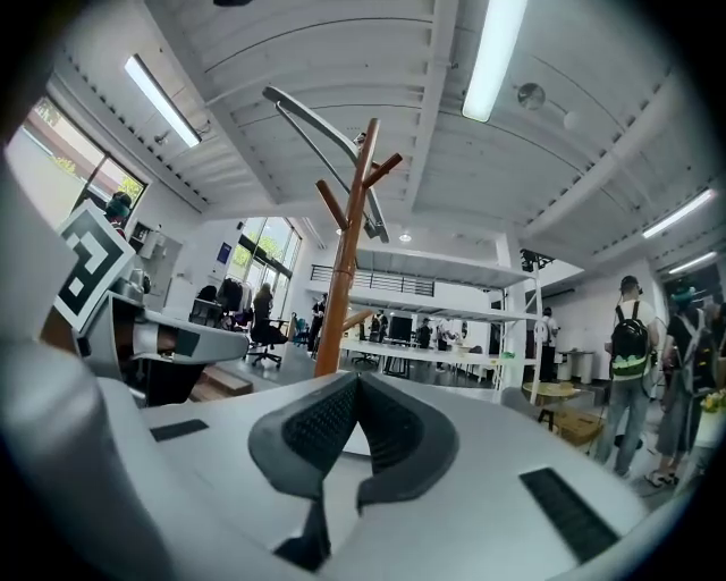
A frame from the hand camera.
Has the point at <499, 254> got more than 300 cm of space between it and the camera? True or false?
false
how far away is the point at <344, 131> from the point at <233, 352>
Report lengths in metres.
I'd say 2.024 m.
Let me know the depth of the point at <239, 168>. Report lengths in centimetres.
That's 179.3 cm.
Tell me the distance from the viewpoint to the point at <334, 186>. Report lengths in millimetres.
The depth is 2109 mm.
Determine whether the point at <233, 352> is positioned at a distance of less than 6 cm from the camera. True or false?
false
